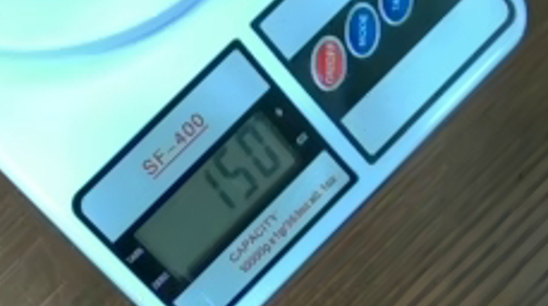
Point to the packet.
no packet visible
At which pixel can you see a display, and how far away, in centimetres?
x=242, y=175, 22.7 cm
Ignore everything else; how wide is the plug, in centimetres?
plug not found
